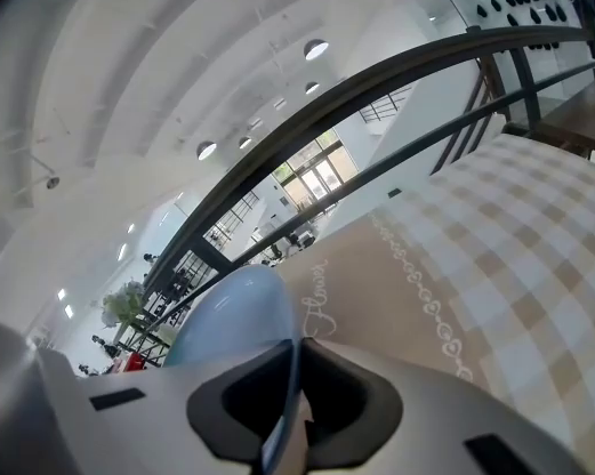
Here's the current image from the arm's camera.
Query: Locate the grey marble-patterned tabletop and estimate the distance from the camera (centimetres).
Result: Grey marble-patterned tabletop not found
Query: Do you see a brown runner anywhere? Reply YES or NO.
Result: YES
